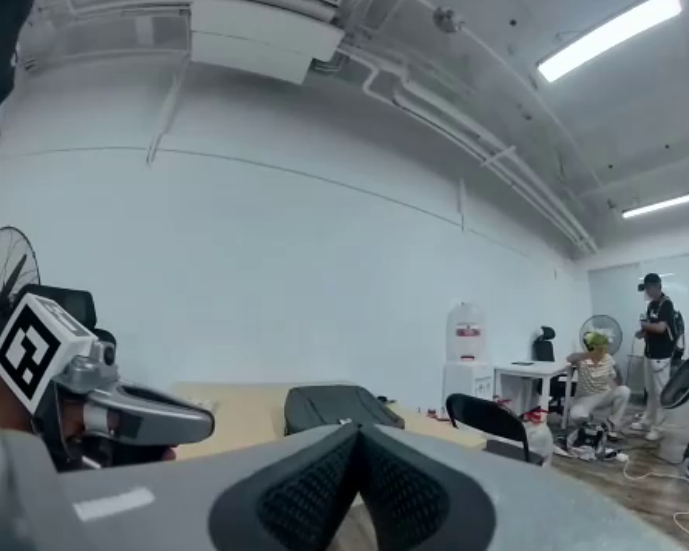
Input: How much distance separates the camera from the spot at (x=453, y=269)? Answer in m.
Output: I'd estimate 1.90 meters.
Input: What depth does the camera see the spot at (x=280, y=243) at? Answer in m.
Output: Depth: 1.39 meters.
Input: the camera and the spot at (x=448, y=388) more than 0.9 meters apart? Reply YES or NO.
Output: YES.
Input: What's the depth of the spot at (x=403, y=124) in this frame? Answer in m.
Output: Approximately 2.08 meters.
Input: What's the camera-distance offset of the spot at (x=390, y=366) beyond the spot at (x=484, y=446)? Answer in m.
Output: About 0.99 meters further away.
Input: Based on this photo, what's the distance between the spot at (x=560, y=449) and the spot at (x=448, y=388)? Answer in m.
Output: 1.22 meters or so.
